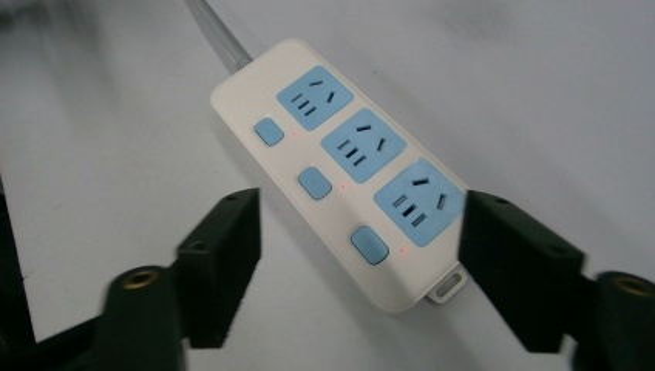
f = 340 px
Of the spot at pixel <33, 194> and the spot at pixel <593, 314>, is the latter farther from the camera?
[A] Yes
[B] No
B
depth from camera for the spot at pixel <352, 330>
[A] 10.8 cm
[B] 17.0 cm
B
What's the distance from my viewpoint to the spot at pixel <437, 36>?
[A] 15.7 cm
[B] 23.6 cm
B
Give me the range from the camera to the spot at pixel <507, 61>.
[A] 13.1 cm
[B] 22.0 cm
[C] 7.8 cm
B
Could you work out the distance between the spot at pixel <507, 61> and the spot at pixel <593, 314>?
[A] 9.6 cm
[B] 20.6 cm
B
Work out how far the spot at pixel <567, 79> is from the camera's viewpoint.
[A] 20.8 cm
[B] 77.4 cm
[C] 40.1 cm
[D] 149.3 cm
A
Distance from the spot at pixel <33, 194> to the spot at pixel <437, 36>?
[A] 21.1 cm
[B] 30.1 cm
B
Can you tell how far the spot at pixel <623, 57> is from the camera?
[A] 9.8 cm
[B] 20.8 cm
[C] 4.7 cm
B
